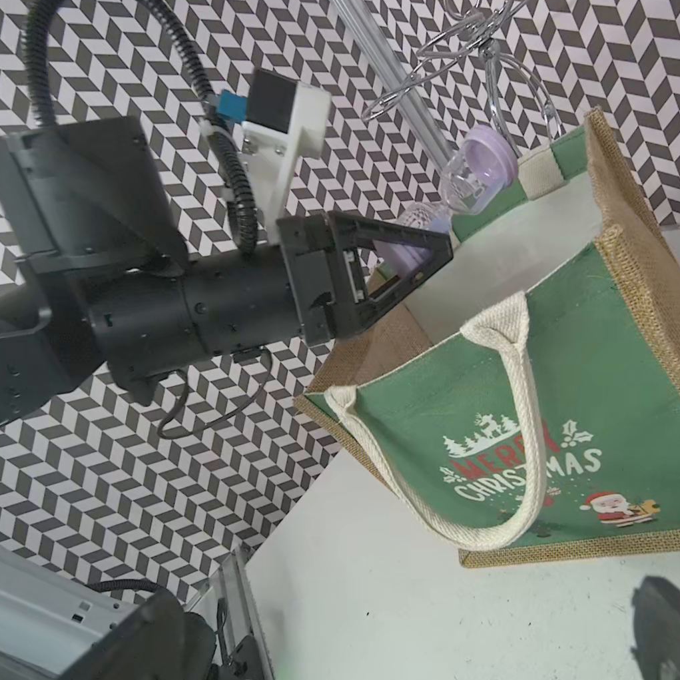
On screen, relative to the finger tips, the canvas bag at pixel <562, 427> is higher.
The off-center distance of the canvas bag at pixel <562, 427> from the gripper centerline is 4.3 inches to the right.
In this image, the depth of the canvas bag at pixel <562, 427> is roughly 10.8 inches.
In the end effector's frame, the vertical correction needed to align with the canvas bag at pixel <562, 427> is 2.8 inches down.
